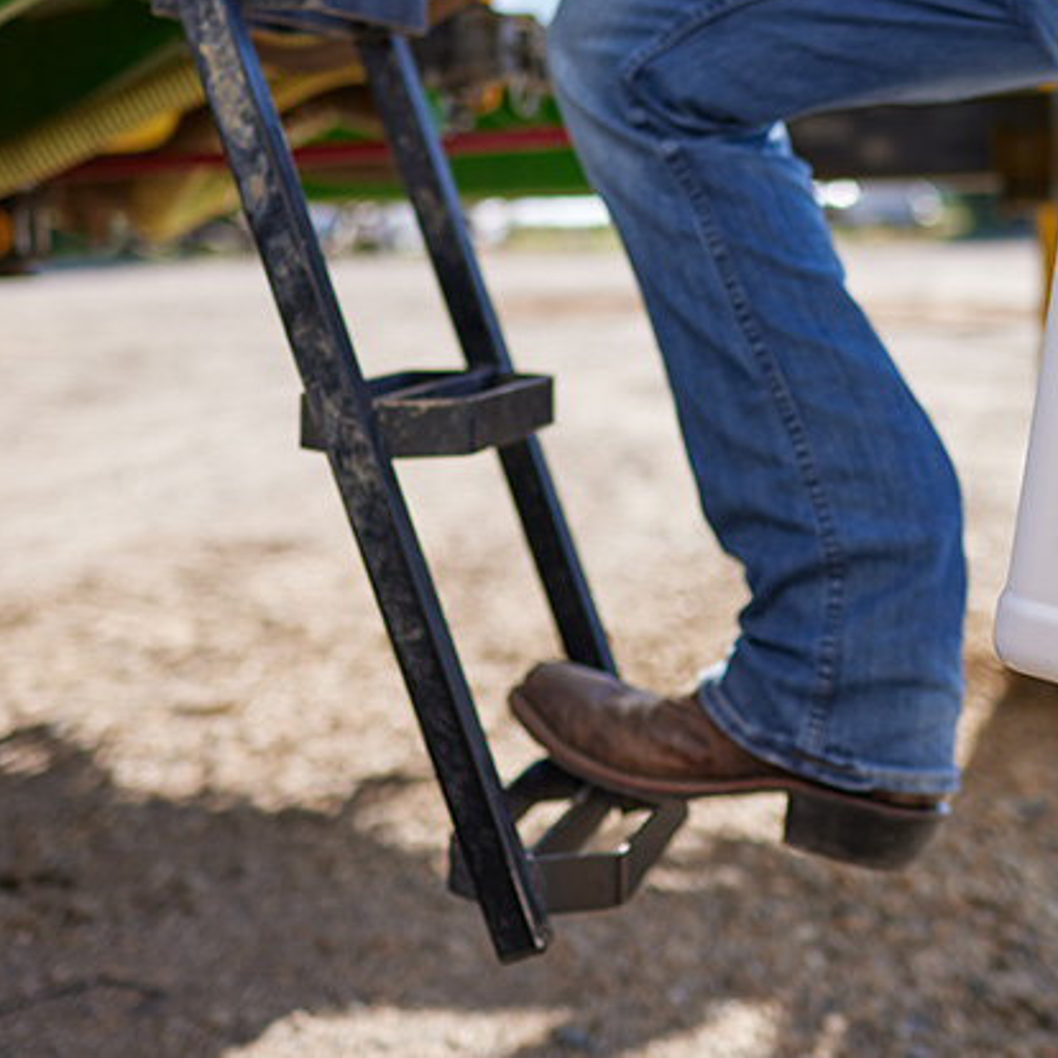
What depth would a depth sensor at the camera report for the brown leather boot?
a: 1124 mm b: 1964 mm
Answer:
a
distance camera the denim jean leg at x=773, y=269
a: 586 mm b: 1120 mm c: 2138 mm d: 4082 mm
Answer:
b
Which is farther from the spot the photo was taken from, pixel x=103, y=8 or pixel x=762, y=369?
a: pixel x=762, y=369 b: pixel x=103, y=8
Answer:
b
What distance is pixel x=877, y=37 from the camera at?
a: 1092 mm b: 2185 mm
Answer:
a
Estimate the camera's range to pixel x=842, y=578.
a: 1096 mm b: 745 mm
Answer:
a
